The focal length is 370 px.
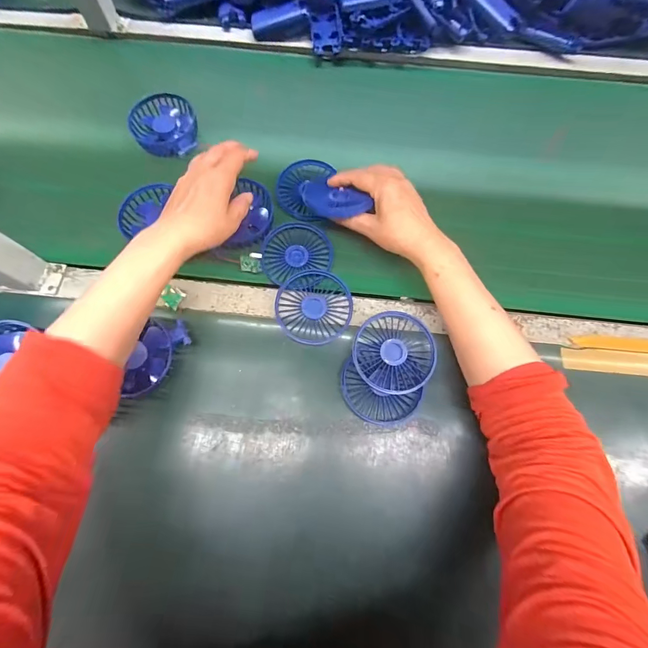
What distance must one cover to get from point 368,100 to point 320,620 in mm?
761

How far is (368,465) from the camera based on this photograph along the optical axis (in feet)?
1.282

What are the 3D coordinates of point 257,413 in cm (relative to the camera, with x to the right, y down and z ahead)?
(-7.4, 9.7, 40.4)

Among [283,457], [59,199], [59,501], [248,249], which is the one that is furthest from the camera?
[59,199]

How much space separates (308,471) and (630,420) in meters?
0.343

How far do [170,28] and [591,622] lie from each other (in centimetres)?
82.3

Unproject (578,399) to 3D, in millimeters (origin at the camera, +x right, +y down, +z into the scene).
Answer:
(272, 81, 406)

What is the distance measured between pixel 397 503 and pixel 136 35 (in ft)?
2.528

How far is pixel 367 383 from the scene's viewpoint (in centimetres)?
39.7

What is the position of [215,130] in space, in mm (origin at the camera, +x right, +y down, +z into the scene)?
(-219, -388, 708)

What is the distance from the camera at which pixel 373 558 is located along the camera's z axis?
0.368 m

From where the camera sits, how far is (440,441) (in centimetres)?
39.7

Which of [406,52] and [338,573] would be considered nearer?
[338,573]

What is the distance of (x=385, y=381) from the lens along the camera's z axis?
39.8cm

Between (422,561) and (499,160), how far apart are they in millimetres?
553

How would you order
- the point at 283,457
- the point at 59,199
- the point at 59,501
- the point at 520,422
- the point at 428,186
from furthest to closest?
the point at 428,186 → the point at 59,199 → the point at 283,457 → the point at 520,422 → the point at 59,501

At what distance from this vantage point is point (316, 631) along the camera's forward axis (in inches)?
13.50

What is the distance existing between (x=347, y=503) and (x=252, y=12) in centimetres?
70.2

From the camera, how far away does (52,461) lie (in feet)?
0.848

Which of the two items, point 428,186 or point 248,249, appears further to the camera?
point 428,186

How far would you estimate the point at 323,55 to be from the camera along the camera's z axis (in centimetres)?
53.9

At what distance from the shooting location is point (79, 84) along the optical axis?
24.09 inches

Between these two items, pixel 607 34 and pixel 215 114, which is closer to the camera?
pixel 607 34
